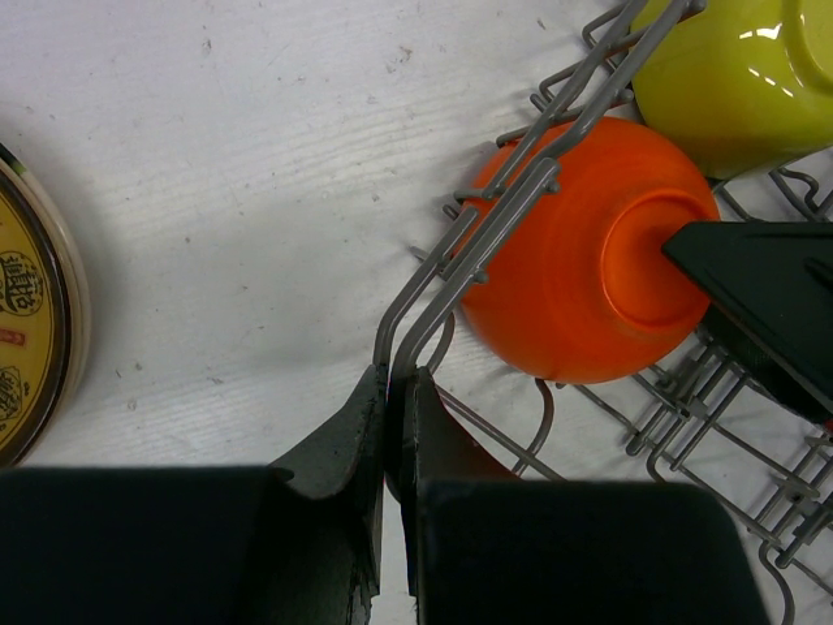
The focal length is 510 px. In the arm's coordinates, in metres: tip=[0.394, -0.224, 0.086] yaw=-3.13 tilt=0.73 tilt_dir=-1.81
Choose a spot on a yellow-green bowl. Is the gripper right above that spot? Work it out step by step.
Yellow-green bowl: pixel (736, 87)
Where the gripper would land: (367, 349)
Gap right in the image ~ 0.129 m
Gap up in the image ~ 0.102 m
Image right, in the arm's axes = (cos(yaw), sin(yaw)) = (cos(-3.13), sin(-3.13)) = (-1.000, -0.012)
Image up, in the arm's axes = (-sin(yaw), cos(yaw)) = (0.012, -1.000)
Move = gap right * image right + gap up * image up = 0.129 * (-1.000, -0.012) + 0.102 * (0.012, -1.000) = (-0.128, -0.104) m
New position = tip + move = (0.394, -0.224) + (-0.128, -0.104) = (0.266, -0.328) m
Distance to move = sqrt((-0.128)**2 + (-0.104)**2) = 0.165 m
Lined up (within 0.02 m)? 0.165 >= 0.02, so no
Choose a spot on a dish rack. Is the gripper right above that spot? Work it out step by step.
Dish rack: pixel (693, 393)
Where the gripper would land: (367, 349)
Gap right in the image ~ 0.167 m
Gap up in the image ~ -0.031 m
Image right, in the arm's axes = (cos(yaw), sin(yaw)) = (cos(-3.13), sin(-3.13)) = (-1.000, -0.012)
Image up, in the arm's axes = (-sin(yaw), cos(yaw)) = (0.012, -1.000)
Move = gap right * image right + gap up * image up = 0.167 * (-1.000, -0.012) + (-0.031) * (0.012, -1.000) = (-0.167, 0.029) m
New position = tip + move = (0.394, -0.224) + (-0.167, 0.029) = (0.227, -0.195) m
Distance to move = sqrt((-0.167)**2 + 0.029**2) = 0.169 m
Lined up (within 0.02 m)? 0.169 >= 0.02, so no
